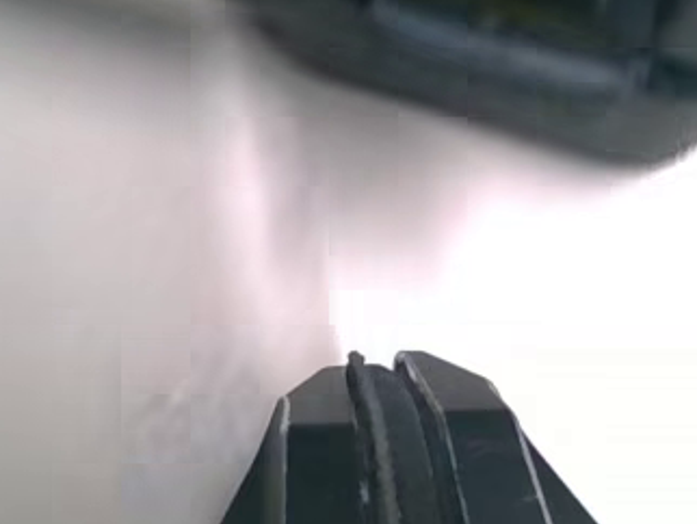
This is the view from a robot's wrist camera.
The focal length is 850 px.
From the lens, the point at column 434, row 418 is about 7.3 cm away.
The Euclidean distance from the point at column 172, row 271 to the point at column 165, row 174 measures 1.4 cm.
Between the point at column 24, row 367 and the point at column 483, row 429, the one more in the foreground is the point at column 483, row 429.
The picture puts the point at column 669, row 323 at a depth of 11.5 cm.
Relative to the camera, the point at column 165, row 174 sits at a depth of 11.7 cm.
